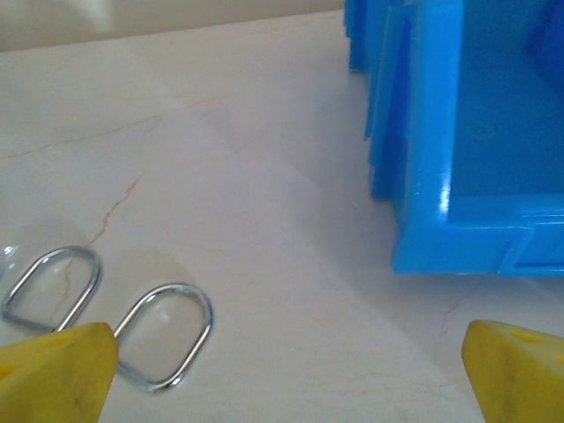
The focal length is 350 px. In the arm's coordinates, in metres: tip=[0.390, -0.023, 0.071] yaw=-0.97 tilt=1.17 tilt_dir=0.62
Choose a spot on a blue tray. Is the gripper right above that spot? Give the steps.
Blue tray: pixel (447, 150)
Going straight down, the gripper lands at: (297, 394)
Offset right in the image: about 0.056 m
Offset up in the image: about 0.057 m
Image right, in the arm's axes = (cos(yaw), sin(yaw)) = (cos(-0.97), sin(-0.97)) = (0.565, -0.825)
Image up, in the arm's axes = (-sin(yaw), cos(yaw)) = (0.825, 0.565)
Move = offset right * image right + offset up * image up = 0.056 * (0.565, -0.825) + 0.057 * (0.825, 0.565) = (0.079, -0.014) m
Goal = tip + move = (0.390, -0.023) + (0.079, -0.014) = (0.469, -0.037) m
Length of the move = sqrt(0.079^2 + (-0.014)^2) = 0.080 m
Lined up (within 0.02 m)? 0.080 >= 0.02, so no
